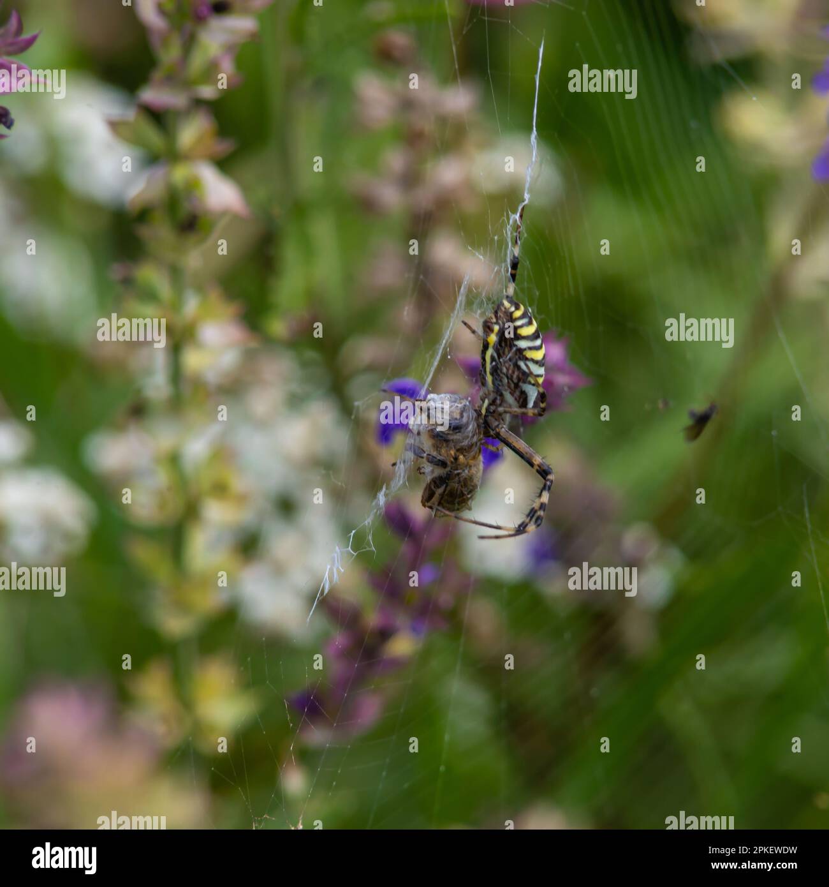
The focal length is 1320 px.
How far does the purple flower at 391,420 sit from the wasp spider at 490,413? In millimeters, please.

approx 14 mm

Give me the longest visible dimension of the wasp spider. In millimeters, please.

It comes to about 41 mm.

